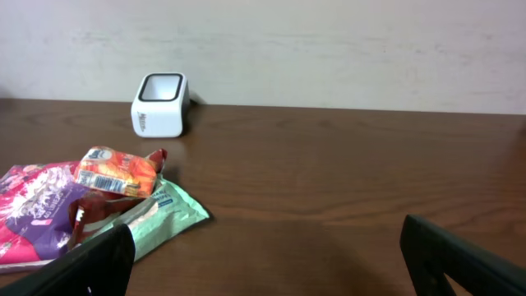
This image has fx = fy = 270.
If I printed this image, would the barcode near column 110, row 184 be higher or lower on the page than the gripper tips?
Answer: higher
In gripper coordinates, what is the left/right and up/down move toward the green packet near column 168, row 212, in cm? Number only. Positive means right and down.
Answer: (-9.6, 10.5)
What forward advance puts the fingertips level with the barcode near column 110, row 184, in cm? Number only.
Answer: 14.7
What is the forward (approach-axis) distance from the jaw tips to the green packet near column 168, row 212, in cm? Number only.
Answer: 15.0
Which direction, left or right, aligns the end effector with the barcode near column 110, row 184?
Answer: left
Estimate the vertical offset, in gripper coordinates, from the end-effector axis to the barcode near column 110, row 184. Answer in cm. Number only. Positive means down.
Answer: 7.0
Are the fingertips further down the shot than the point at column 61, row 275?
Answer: no
